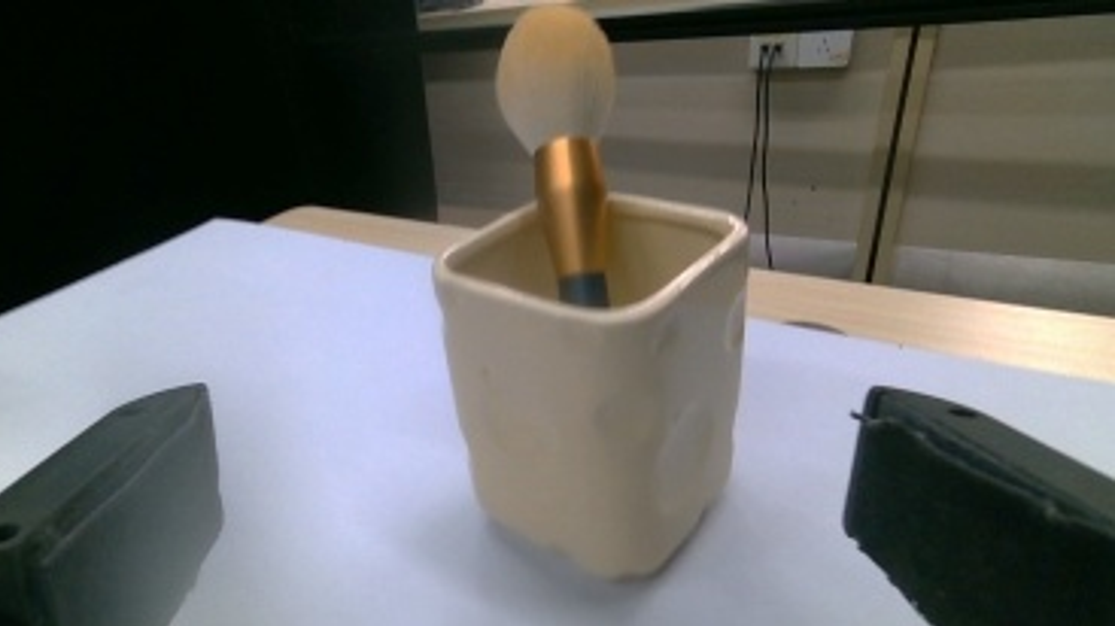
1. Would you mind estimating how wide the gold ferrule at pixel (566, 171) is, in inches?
0.9 inches
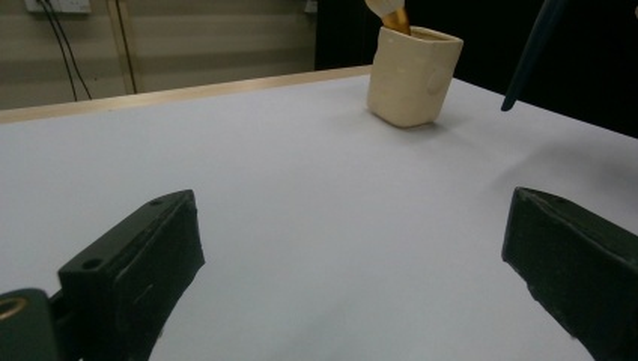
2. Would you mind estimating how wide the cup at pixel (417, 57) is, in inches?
3.7 inches
